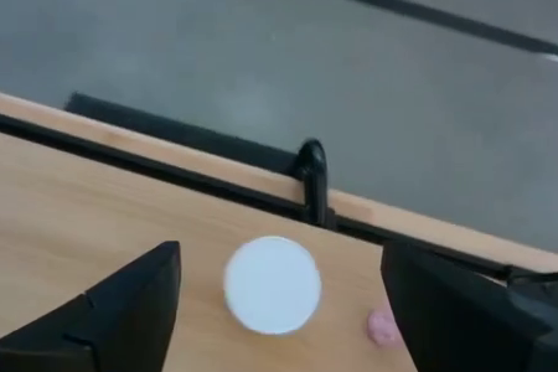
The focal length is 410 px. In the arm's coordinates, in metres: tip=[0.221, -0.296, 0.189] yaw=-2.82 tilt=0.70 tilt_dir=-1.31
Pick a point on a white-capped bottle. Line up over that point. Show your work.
White-capped bottle: pixel (274, 284)
Going straight down, the gripper lands at: (267, 295)
Offset right in the picture ~ 0.003 m
Offset up in the picture ~ 0.004 m
Picture right, in the arm's axes = (cos(yaw), sin(yaw)) = (cos(-2.82), sin(-2.82)) = (-0.949, -0.316)
Picture up, in the arm's axes = (-sin(yaw), cos(yaw)) = (0.316, -0.949)
Move = offset right * picture right + offset up * picture up = 0.003 * (-0.949, -0.316) + 0.004 * (0.316, -0.949) = (-0.002, -0.005) m
Goal = tip + move = (0.221, -0.296) + (-0.002, -0.005) = (0.219, -0.301) m
Distance to move = sqrt((-0.002)**2 + (-0.005)**2) = 0.005 m
Lined up before moving (within 0.02 m)? 0.005 < 0.02, so yes
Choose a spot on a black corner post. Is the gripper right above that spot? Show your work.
Black corner post: pixel (311, 170)
Going straight down, the gripper lands at: (267, 295)
Offset right in the picture ~ 0.039 m
Offset up in the picture ~ 0.096 m
Picture right, in the arm's axes = (cos(yaw), sin(yaw)) = (cos(-2.82), sin(-2.82)) = (-0.949, -0.316)
Picture up, in the arm's axes = (-sin(yaw), cos(yaw)) = (0.316, -0.949)
Move = offset right * picture right + offset up * picture up = 0.039 * (-0.949, -0.316) + 0.096 * (0.316, -0.949) = (-0.007, -0.103) m
Goal = tip + move = (0.221, -0.296) + (-0.007, -0.103) = (0.214, -0.399) m
Distance to move = sqrt((-0.007)**2 + (-0.103)**2) = 0.103 m
Lined up (within 0.02 m)? 0.103 >= 0.02, so no
